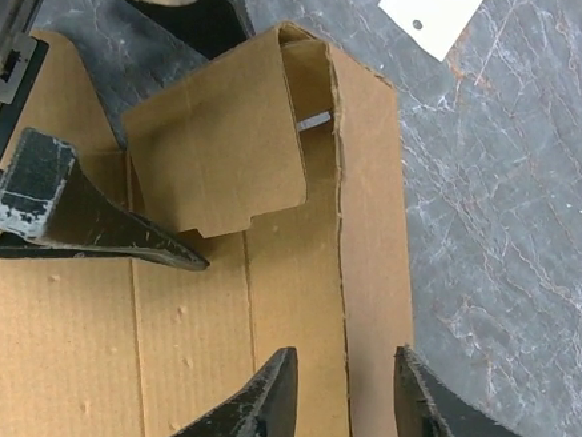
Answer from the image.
Turning the picture 90 degrees anticlockwise into portrait, which half would hold the cardboard at (89, 357), the top or bottom?
Bottom
Would the white card at (436, 20) have to move rightward in the picture to reach its centre?
No
Suppose the picture is shown in a mirror. Does the white card at (436, 20) then appear on the left?
Yes
